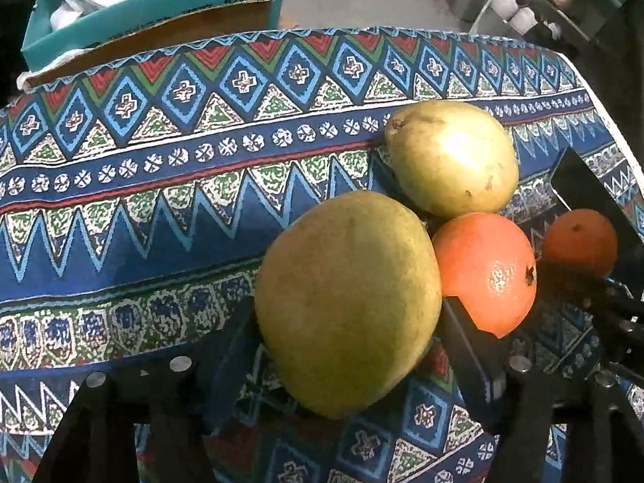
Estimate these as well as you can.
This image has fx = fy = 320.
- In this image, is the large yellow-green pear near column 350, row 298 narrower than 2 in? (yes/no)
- no
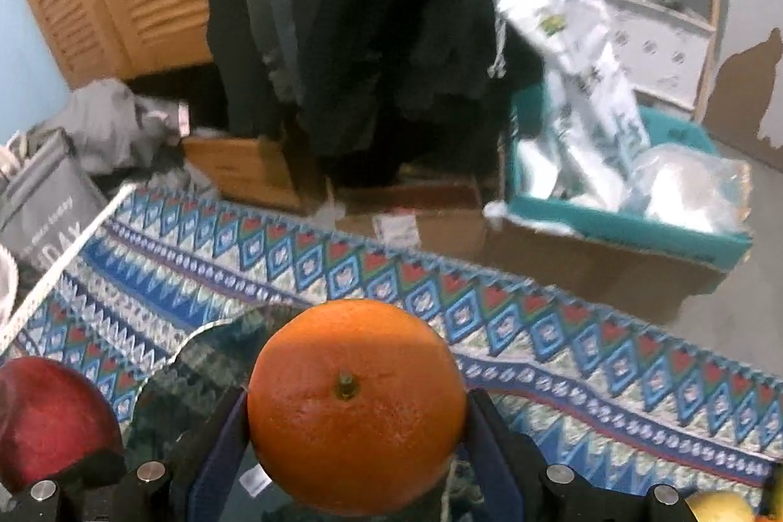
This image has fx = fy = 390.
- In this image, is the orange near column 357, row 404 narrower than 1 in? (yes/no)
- no
